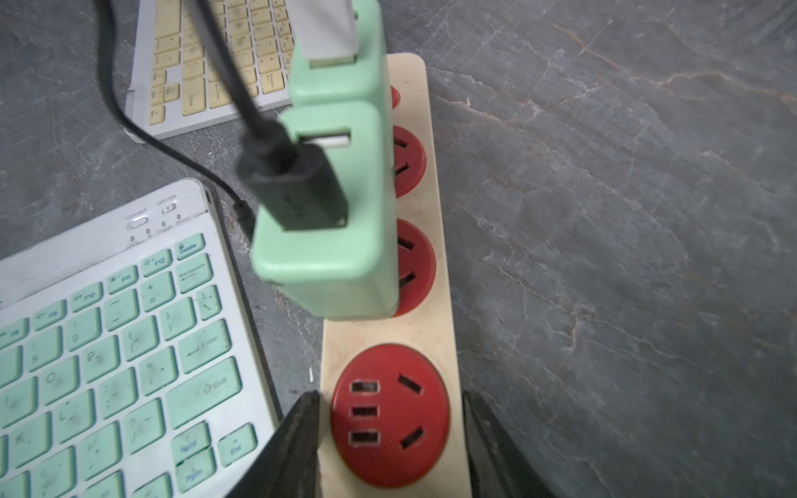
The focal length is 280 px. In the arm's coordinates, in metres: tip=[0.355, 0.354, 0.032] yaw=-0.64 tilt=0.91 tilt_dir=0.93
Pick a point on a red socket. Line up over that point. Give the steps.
Red socket: pixel (391, 414)
Where the gripper would land: (392, 406)
Gap right in the image ≈ 0.000 m
Gap up in the image ≈ -0.001 m
Image right, in the arm's axes = (cos(yaw), sin(yaw)) = (cos(-0.64), sin(-0.64)) = (0.802, -0.597)
Image up, in the arm's axes = (-sin(yaw), cos(yaw)) = (0.597, 0.802)
Move = gap right · image right + gap up · image up = 0.000 · (0.802, -0.597) + (-0.001) · (0.597, 0.802) = (-0.001, -0.001) m
New position = tip + move = (0.355, 0.354) + (-0.001, -0.001) = (0.354, 0.353) m
Distance to move = √((-0.001)² + (-0.001)²) = 0.001 m
Lined up to begin with (within 0.02 m)? 0.001 < 0.02, so yes
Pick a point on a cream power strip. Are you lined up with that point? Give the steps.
Cream power strip: pixel (427, 337)
Where the gripper would land: (392, 406)
Gap right in the image ≈ 0.012 m
Gap up in the image ≈ 0.020 m
Image right, in the arm's axes = (cos(yaw), sin(yaw)) = (cos(-0.64), sin(-0.64)) = (0.802, -0.597)
Image up, in the arm's axes = (-sin(yaw), cos(yaw)) = (0.597, 0.802)
Move = gap right · image right + gap up · image up = 0.012 · (0.802, -0.597) + 0.020 · (0.597, 0.802) = (0.022, 0.009) m
New position = tip + move = (0.355, 0.354) + (0.022, 0.009) = (0.377, 0.363) m
Distance to move = √(0.022² + 0.009²) = 0.024 m
Lined up (within 0.02 m)? 0.024 ≥ 0.02, so no
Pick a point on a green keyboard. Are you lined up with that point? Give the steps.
Green keyboard: pixel (108, 345)
Where the gripper would land: (392, 406)
Gap right in the image ≈ -0.126 m
Gap up in the image ≈ 0.021 m
Image right, in the arm's axes = (cos(yaw), sin(yaw)) = (cos(-0.64), sin(-0.64)) = (0.802, -0.597)
Image up, in the arm's axes = (-sin(yaw), cos(yaw)) = (0.597, 0.802)
Move = gap right · image right + gap up · image up = -0.126 · (0.802, -0.597) + 0.021 · (0.597, 0.802) = (-0.089, 0.092) m
New position = tip + move = (0.355, 0.354) + (-0.089, 0.092) = (0.266, 0.446) m
Distance to move = √((-0.089)² + 0.092²) = 0.128 m
Lined up (within 0.02 m)? 0.128 ≥ 0.02, so no
